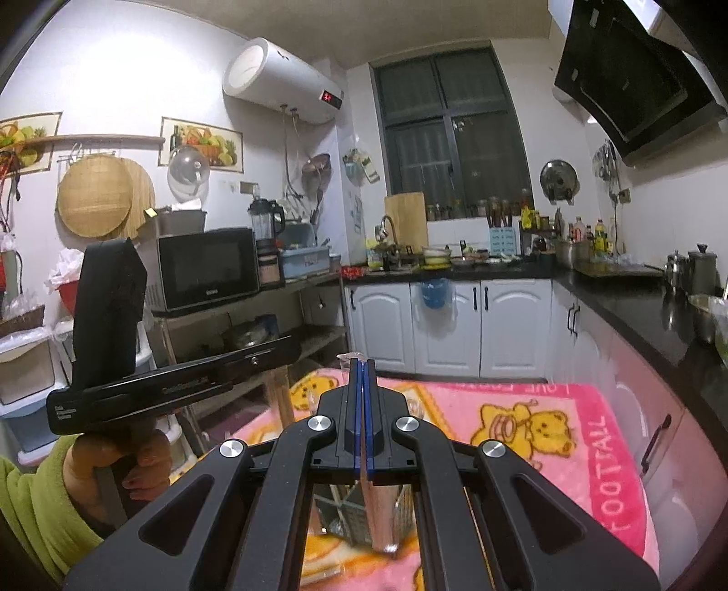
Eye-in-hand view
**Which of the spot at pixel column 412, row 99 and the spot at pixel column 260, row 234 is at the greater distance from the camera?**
the spot at pixel column 412, row 99

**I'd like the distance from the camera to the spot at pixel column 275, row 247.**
1.28m

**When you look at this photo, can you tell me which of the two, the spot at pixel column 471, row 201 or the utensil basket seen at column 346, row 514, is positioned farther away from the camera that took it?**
the spot at pixel column 471, row 201

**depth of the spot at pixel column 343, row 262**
2.06m

